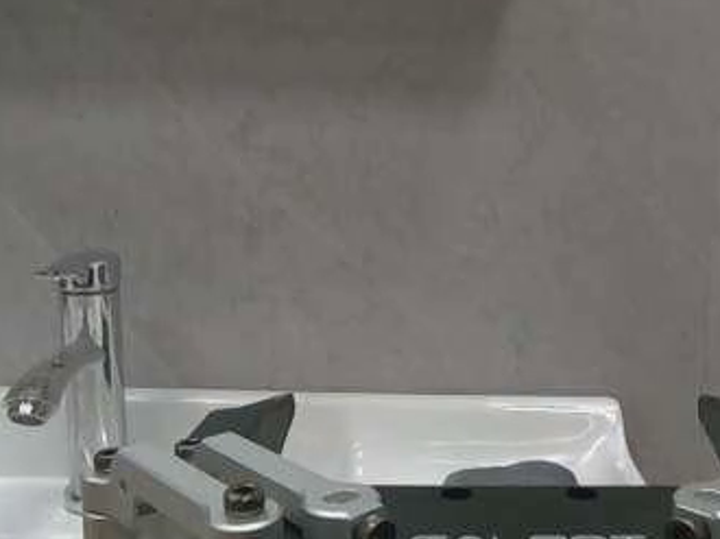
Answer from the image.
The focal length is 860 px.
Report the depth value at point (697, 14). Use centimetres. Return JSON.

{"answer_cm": 65.3}

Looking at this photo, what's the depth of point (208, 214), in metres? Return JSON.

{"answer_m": 0.708}

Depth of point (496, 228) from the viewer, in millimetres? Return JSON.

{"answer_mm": 692}

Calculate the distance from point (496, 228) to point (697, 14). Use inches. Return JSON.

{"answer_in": 9.4}

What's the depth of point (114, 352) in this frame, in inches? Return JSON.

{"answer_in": 25.5}

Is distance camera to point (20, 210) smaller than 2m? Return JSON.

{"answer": true}

